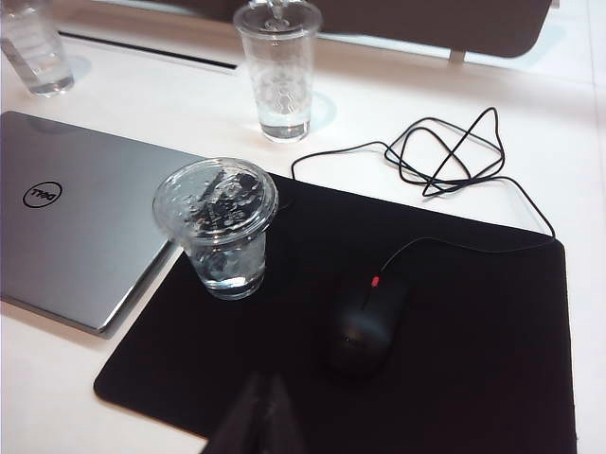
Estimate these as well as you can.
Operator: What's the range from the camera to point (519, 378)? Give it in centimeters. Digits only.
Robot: 34.8
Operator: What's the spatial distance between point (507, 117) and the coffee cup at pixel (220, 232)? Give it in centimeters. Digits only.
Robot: 45.2
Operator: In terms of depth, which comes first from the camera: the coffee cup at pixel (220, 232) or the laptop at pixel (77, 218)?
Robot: coffee cup
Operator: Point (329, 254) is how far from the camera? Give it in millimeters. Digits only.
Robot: 432
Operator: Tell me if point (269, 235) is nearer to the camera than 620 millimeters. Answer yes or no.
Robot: yes
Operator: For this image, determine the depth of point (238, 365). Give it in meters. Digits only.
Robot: 0.358
